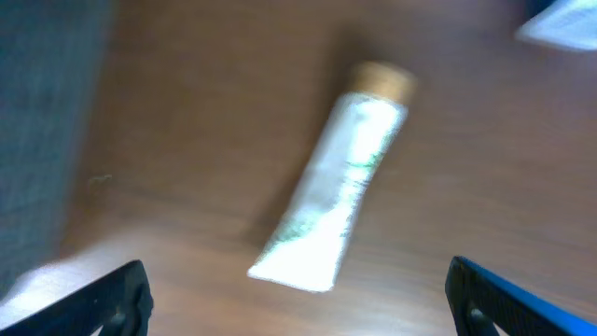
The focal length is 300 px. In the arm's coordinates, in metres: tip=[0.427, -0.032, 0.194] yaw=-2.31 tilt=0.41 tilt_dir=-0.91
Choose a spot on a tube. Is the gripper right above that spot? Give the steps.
Tube: pixel (297, 262)
Going straight down, the gripper lands at: (282, 192)
Offset right in the image ≈ 0.013 m
Offset up in the image ≈ -0.060 m
Image right, in the arm's axes = (cos(yaw), sin(yaw)) = (cos(-2.31), sin(-2.31)) = (-0.674, -0.739)
Image up, in the arm's axes = (-sin(yaw), cos(yaw)) = (0.739, -0.674)
Move = offset right × image right + offset up × image up = 0.013 × (-0.674, -0.739) + (-0.060) × (0.739, -0.674) = (-0.053, 0.031) m
Target = tip + move = (0.427, -0.032) + (-0.053, 0.031) = (0.374, -0.001) m
Distance to move = √((-0.053)² + 0.031²) = 0.061 m
Lined up (within 0.02 m)? 0.061 ≥ 0.02, so no
